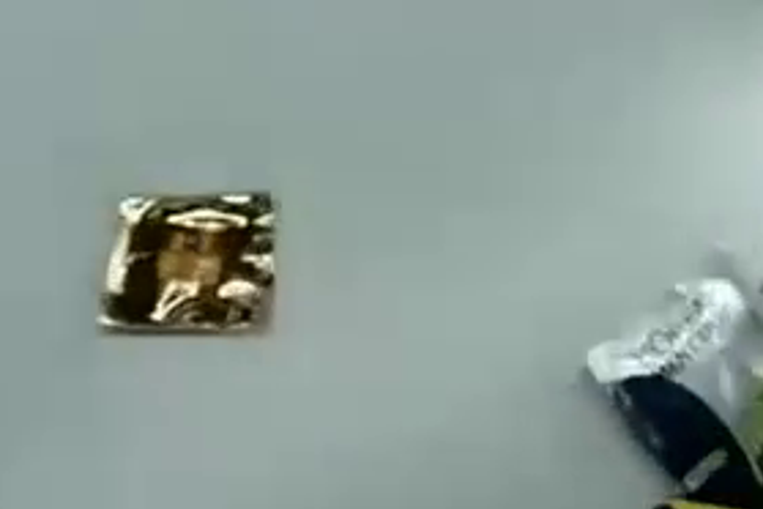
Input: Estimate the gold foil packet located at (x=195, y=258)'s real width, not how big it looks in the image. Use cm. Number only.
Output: 6.4
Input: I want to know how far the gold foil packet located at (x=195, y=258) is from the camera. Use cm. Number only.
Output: 21.8
